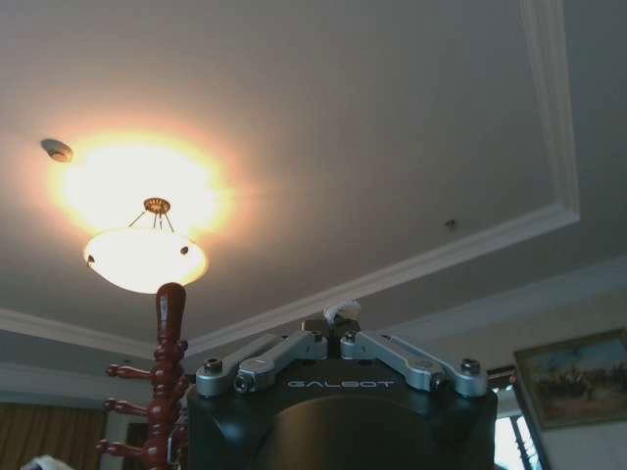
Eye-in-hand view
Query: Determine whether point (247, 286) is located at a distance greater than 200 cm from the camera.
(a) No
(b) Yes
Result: (b)
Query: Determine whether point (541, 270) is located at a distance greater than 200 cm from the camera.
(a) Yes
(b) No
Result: (a)
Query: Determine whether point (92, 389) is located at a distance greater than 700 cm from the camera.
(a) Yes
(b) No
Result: (b)
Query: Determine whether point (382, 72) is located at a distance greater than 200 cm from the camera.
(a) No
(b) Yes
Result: (a)
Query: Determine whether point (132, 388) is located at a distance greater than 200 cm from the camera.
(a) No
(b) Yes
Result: (b)
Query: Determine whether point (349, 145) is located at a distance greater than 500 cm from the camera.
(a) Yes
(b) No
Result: (b)
